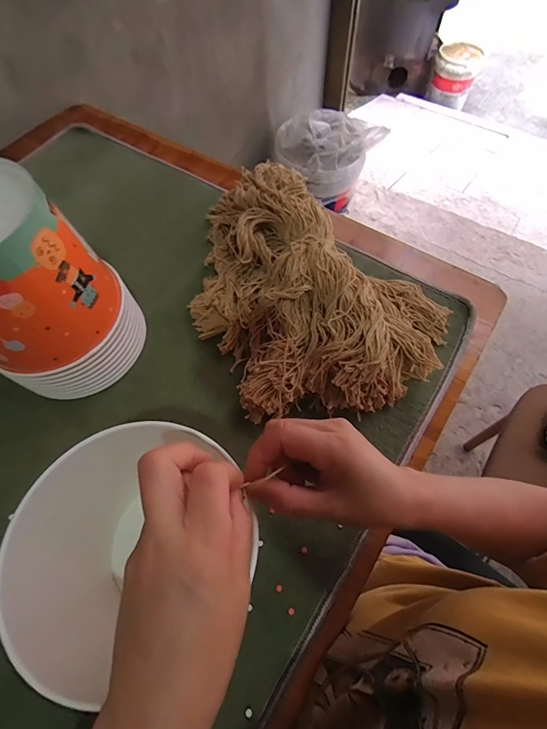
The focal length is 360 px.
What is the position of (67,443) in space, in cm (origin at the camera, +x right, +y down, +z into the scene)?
(-23.6, 9.0, 41.3)

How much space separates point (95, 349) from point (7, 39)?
0.607m

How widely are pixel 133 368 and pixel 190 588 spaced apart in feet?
1.055

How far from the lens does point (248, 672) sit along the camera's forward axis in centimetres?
30.7

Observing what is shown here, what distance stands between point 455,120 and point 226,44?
1.862m

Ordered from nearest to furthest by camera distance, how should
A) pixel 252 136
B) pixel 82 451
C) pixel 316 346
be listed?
1. pixel 82 451
2. pixel 316 346
3. pixel 252 136

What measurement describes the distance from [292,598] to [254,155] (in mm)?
1292

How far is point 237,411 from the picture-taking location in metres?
0.412

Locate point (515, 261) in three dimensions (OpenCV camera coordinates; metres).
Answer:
(0.922, -0.394, 1.372)

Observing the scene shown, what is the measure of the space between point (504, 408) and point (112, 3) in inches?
54.34

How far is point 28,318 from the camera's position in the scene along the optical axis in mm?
314

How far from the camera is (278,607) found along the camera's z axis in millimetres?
327

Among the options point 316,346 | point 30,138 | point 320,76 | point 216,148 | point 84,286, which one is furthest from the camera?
point 320,76

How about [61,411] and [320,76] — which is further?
[320,76]

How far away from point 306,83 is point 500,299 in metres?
1.170

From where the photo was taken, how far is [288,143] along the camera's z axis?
1.099 meters

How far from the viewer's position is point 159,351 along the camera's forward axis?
446mm

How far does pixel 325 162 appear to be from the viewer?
110.3 centimetres

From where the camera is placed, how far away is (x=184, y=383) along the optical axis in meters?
0.429

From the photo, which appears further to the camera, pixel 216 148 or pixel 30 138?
pixel 216 148

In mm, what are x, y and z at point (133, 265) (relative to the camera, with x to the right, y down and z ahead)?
(-197, -139, 508)

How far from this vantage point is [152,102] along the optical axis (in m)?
0.859

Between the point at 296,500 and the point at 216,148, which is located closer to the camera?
the point at 296,500
